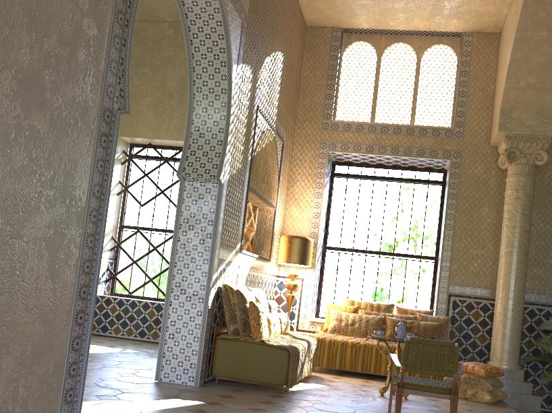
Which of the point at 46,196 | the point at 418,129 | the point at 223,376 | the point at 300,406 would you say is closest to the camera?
the point at 46,196

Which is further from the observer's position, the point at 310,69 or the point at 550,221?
the point at 310,69

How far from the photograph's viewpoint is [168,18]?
15366 millimetres

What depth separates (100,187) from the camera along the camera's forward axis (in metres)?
5.71

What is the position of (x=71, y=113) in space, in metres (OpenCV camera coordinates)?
(-1.71, -0.77, 5.18)

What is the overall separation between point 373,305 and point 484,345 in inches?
101

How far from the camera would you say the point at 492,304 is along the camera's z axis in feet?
42.1

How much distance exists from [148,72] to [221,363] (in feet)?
29.0

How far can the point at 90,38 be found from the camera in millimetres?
5404

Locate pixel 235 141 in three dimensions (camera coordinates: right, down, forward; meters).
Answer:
(-0.65, -1.03, 9.77)

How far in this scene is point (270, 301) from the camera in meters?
11.3

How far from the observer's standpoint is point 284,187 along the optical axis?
13.8 meters

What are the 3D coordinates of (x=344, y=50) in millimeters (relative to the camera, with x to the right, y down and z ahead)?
(1661, -3759, 14743)

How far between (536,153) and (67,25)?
10080 millimetres

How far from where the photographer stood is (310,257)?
1296 cm

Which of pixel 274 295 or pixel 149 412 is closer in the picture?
pixel 149 412

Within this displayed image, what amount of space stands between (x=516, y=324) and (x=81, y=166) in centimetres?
964

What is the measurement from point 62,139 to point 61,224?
2.33 ft

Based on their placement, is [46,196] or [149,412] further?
[149,412]

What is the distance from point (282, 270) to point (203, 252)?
5.01 meters

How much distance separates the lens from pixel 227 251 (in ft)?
32.3

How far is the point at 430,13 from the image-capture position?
13365mm

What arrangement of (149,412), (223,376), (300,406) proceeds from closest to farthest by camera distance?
(149,412) → (300,406) → (223,376)
